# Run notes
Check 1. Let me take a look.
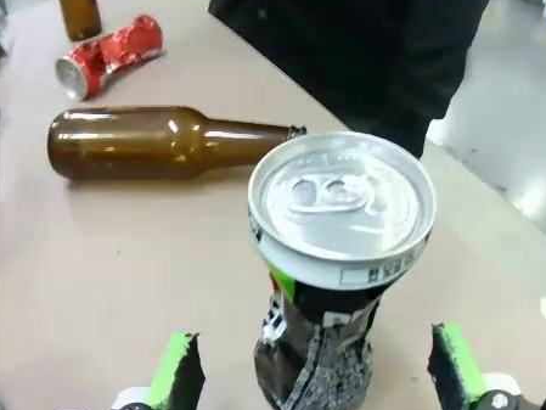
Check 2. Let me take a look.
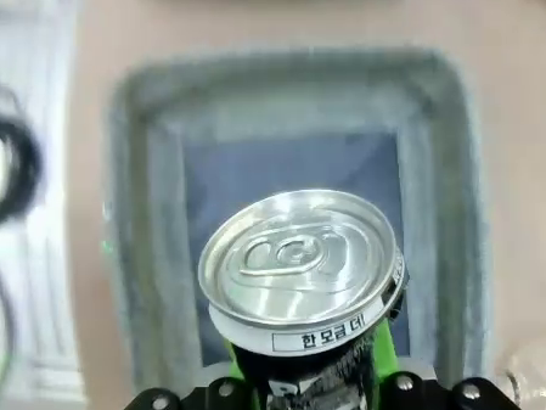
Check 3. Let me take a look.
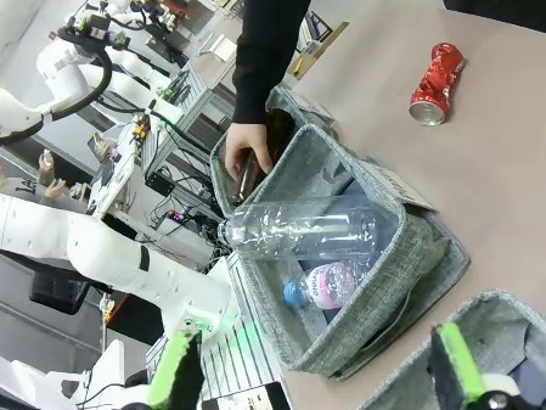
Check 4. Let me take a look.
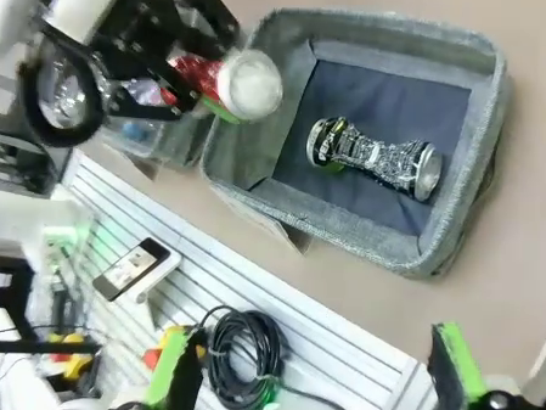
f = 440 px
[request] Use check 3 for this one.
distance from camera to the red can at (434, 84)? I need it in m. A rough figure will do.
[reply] 0.57 m
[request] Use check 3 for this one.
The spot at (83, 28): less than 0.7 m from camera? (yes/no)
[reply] no
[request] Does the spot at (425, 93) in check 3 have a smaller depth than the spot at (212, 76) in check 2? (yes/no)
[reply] no
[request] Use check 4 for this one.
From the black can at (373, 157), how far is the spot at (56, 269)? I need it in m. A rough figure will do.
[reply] 0.87 m
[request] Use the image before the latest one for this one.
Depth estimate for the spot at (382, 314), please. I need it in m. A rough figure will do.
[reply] 0.43 m
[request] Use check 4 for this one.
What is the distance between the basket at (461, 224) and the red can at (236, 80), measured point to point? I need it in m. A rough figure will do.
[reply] 0.22 m
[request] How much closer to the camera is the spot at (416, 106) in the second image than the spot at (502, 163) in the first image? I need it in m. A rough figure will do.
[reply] 1.36 m
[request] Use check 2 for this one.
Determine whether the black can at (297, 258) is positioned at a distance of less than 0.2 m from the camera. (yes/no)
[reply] yes
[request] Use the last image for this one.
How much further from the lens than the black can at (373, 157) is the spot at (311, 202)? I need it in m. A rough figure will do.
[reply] 0.08 m
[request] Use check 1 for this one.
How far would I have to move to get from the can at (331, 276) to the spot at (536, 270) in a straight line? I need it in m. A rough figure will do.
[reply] 1.43 m
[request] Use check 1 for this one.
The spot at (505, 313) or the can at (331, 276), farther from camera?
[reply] the spot at (505, 313)
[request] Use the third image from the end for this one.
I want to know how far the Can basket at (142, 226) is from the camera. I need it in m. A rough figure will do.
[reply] 0.29 m
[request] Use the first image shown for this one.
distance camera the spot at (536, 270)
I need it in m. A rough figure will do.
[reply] 1.24 m
